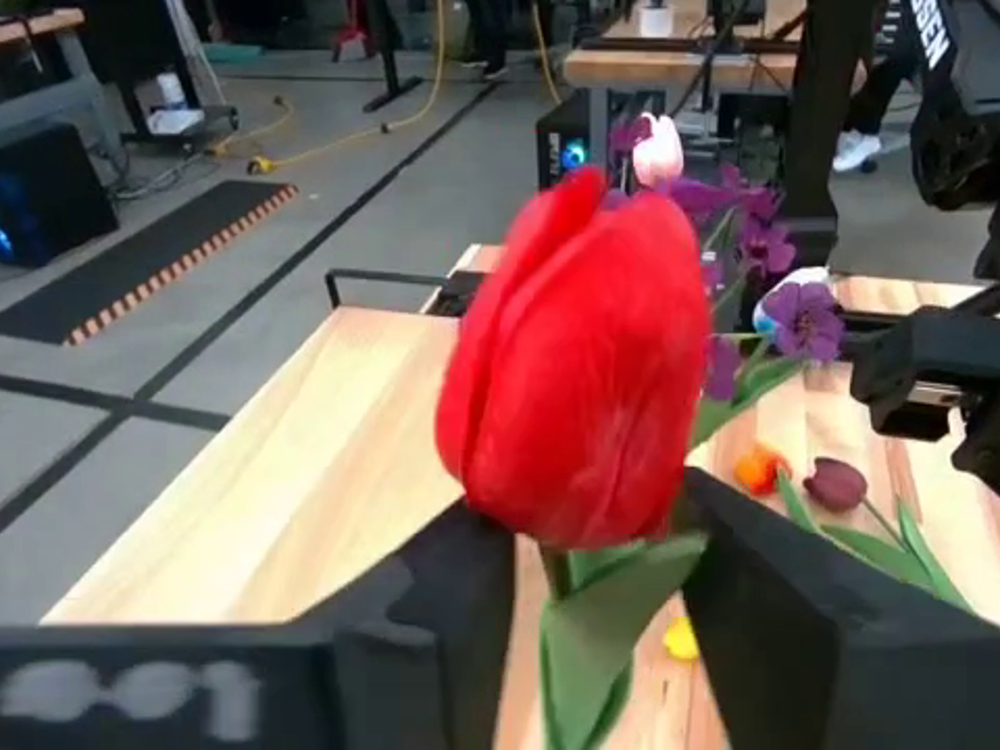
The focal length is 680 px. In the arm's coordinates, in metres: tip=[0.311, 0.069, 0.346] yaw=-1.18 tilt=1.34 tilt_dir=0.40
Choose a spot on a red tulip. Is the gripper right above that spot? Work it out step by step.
Red tulip: at (576, 376)
Spot straight below the gripper: (600, 498)
Offset right in the image ≈ -0.005 m
Offset up in the image ≈ -0.014 m (measured in the arm's xy plane; from this camera angle, the point appears above the landing spot)
Image right, in the arm's axes = (cos(yaw), sin(yaw)) = (cos(-1.18), sin(-1.18)) = (0.381, -0.925)
Image up, in the arm's axes = (-sin(yaw), cos(yaw)) = (0.925, 0.381)
Move = offset right × image right + offset up × image up = -0.005 × (0.381, -0.925) + (-0.014) × (0.925, 0.381) = (-0.015, -0.001) m
Target = tip + move = (0.311, 0.069) + (-0.015, -0.001) = (0.296, 0.068) m
Length of the move = √((-0.015)² + (-0.001)²) = 0.015 m
Lined up (within 0.02 m)? 0.015 < 0.02, so yes
